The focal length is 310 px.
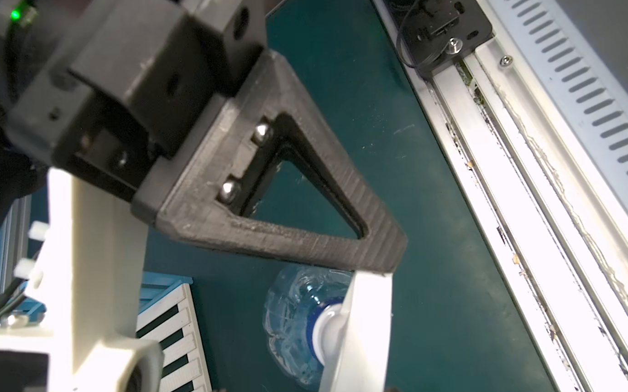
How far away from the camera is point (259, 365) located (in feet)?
1.08

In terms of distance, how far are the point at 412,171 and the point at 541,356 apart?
0.575ft

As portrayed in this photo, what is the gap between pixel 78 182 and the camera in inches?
3.01

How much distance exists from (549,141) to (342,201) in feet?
0.82

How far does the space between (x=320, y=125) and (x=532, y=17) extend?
310mm

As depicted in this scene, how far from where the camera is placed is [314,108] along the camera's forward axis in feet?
0.33

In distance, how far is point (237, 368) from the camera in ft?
1.12

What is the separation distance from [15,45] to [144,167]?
5.4 cm

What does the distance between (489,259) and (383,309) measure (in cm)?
21.2

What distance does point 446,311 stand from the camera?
26.6 centimetres

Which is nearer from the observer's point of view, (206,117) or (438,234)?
(206,117)

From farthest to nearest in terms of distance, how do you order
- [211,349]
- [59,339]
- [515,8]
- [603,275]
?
[211,349], [515,8], [603,275], [59,339]

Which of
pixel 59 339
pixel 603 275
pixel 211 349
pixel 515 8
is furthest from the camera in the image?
pixel 211 349

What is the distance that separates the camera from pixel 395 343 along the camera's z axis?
277 millimetres

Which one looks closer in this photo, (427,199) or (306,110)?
(306,110)

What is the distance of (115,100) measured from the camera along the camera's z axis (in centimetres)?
7.2

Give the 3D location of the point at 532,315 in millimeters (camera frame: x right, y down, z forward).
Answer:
(171, 89, 241)

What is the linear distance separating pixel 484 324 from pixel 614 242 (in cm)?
10.8

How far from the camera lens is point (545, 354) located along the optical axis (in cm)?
23.0

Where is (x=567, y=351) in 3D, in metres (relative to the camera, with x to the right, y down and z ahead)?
(0.188, 0.108, 0.226)

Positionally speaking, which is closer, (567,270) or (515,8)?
(567,270)

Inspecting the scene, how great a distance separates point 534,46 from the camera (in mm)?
292

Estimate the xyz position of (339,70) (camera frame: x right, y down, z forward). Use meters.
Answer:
(0.030, -0.140, 0.384)
